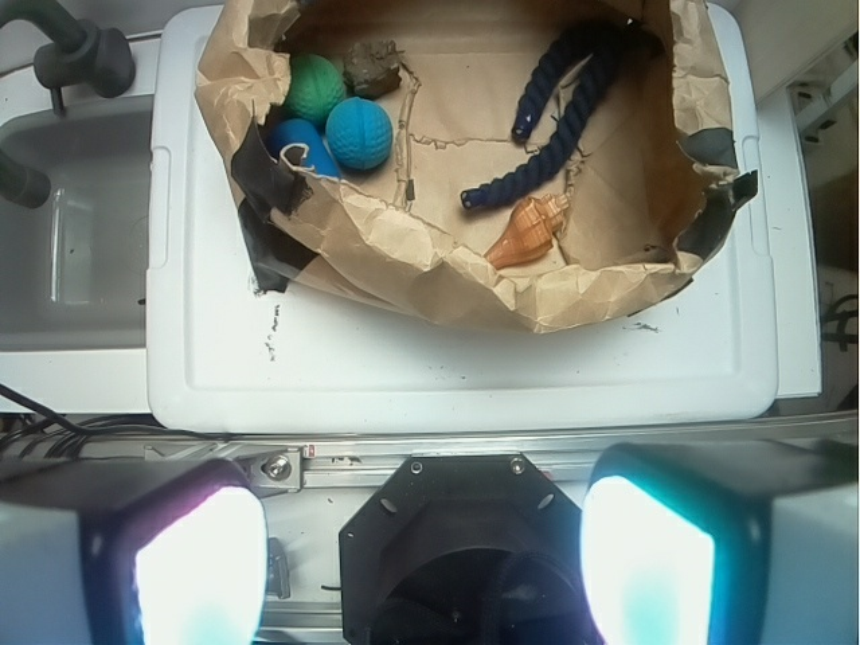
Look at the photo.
* **approx. length of the shell:** 4.8 cm
* **the shell physical width:** 2.8 cm
